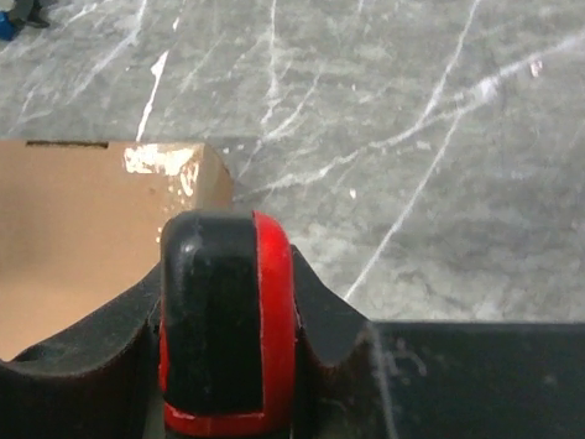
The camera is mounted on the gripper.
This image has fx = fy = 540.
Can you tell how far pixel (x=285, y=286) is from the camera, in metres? It's about 0.086m away.
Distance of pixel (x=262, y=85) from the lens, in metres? I'd say 0.378m.
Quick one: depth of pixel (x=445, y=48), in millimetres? Pixel (x=445, y=48) sits about 359mm away.
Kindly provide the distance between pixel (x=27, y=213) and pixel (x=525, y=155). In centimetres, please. Roughly 30.6cm in a straight line.
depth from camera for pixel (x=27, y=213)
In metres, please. I'd estimate 0.317m.
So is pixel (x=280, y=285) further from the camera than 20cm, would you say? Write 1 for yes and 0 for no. 0
